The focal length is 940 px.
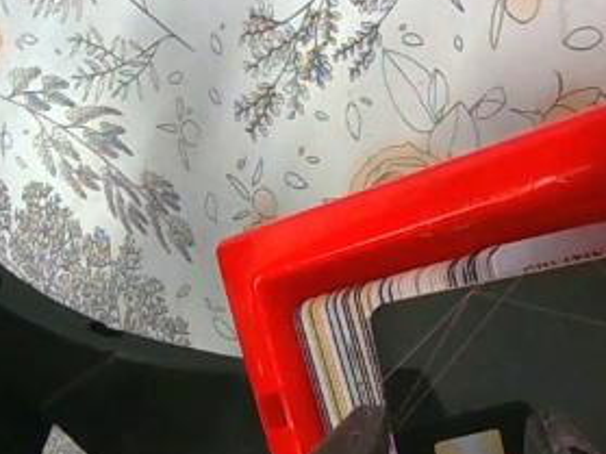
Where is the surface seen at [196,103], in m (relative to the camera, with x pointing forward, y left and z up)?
(0.302, 0.031, 0.037)

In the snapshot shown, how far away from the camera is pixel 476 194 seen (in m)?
0.155

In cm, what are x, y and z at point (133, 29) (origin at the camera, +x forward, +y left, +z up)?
(31.8, 5.2, 6.2)

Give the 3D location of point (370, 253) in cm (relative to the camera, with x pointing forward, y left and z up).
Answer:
(17.1, -1.3, -0.5)

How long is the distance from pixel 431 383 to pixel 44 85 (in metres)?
0.244

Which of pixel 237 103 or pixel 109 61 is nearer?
pixel 237 103

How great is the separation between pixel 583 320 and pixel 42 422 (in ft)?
0.547

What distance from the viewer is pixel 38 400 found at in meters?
0.261

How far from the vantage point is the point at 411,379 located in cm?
14.6

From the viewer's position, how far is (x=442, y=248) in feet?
0.543

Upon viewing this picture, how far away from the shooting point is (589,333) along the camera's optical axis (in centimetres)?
14.3

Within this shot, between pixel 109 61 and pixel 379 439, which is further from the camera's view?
pixel 109 61

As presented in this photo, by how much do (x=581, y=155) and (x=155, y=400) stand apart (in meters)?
0.153

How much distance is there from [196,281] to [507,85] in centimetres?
12.7

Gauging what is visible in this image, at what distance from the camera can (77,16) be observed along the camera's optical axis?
33.5 centimetres

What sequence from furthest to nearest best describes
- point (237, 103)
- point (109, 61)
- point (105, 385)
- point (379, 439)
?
point (109, 61) → point (237, 103) → point (105, 385) → point (379, 439)

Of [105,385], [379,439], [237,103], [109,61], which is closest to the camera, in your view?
[379,439]

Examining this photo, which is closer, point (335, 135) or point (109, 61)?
point (335, 135)

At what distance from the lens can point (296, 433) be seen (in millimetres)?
184

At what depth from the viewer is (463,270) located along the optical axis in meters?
0.166

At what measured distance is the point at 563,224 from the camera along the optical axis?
156 millimetres

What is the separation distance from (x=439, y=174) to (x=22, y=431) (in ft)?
0.476

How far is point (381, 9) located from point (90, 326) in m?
0.116
